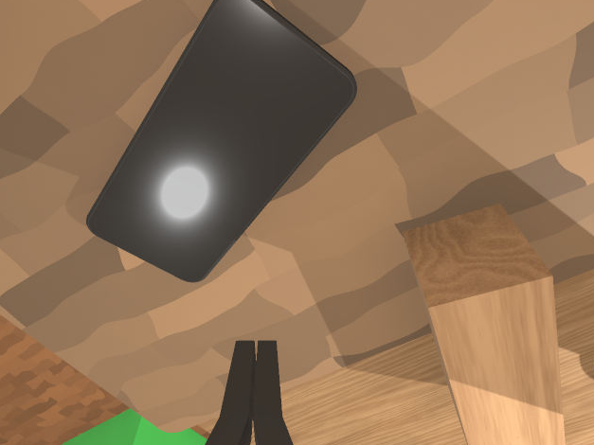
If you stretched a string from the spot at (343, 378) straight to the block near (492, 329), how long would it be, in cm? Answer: 14.1 cm
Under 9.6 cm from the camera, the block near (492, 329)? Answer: no
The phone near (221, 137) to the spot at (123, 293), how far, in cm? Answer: 12.7 cm
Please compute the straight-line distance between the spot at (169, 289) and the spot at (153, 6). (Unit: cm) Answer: 15.8 cm
